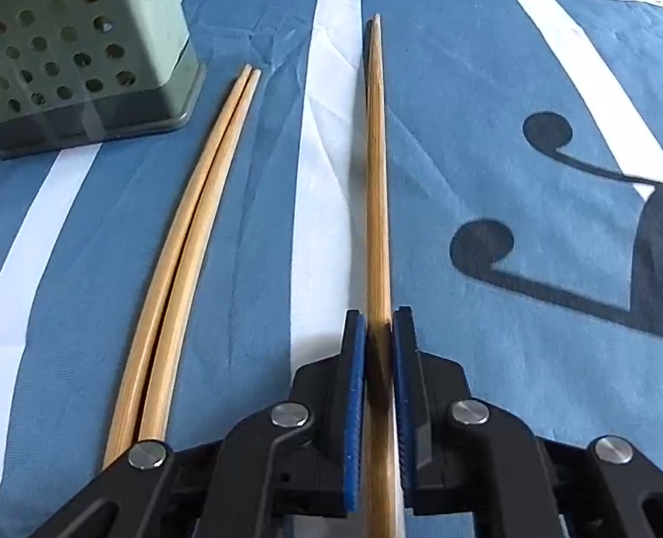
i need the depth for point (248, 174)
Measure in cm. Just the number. 18.0
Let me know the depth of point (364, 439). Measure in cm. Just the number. 11.8
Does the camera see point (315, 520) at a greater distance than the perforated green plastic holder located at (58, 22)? no
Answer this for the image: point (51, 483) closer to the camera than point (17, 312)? yes
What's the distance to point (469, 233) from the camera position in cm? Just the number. 15.1
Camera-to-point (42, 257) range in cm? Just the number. 17.0
